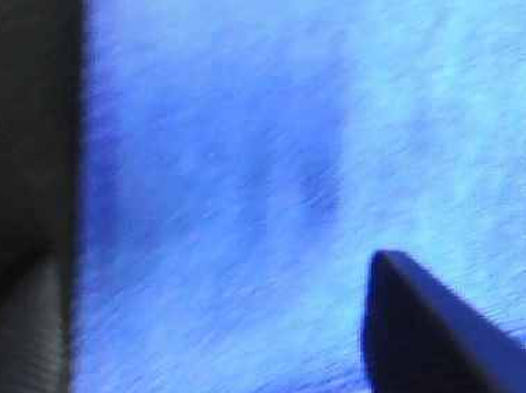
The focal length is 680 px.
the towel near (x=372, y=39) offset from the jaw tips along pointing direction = 3.0 cm
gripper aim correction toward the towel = right: 3.3 cm, up: 4.0 cm
